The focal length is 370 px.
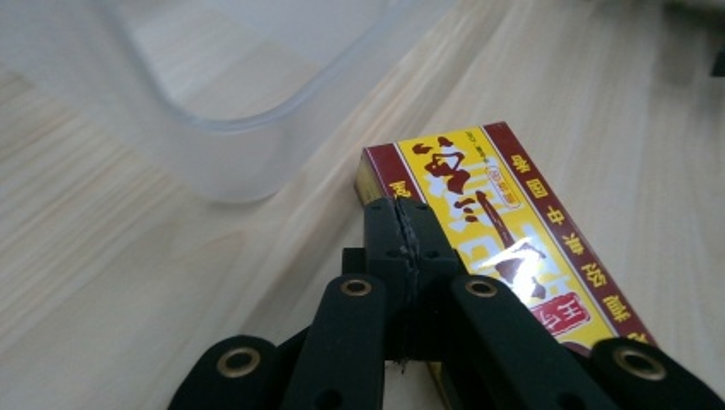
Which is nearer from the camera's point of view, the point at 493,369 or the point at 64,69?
the point at 493,369

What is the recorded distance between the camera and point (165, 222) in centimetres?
12.5

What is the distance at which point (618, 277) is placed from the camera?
14.2 centimetres

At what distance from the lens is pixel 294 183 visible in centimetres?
14.0

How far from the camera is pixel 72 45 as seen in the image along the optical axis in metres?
0.137

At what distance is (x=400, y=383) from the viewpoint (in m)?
0.103

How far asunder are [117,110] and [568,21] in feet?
0.825

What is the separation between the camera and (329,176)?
5.67 inches

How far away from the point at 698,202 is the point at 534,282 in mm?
118

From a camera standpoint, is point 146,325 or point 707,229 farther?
point 707,229

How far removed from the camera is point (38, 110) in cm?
13.8

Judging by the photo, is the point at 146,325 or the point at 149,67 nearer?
the point at 146,325

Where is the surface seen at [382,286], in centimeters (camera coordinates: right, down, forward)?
(0.4, 1.5, 7.0)

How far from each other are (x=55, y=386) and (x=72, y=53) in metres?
0.115

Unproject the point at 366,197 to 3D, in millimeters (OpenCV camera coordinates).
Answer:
(1, -3, 136)

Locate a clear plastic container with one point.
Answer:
(214,144)

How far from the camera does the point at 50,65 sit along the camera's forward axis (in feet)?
0.458

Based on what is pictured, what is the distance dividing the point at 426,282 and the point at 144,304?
0.087 meters
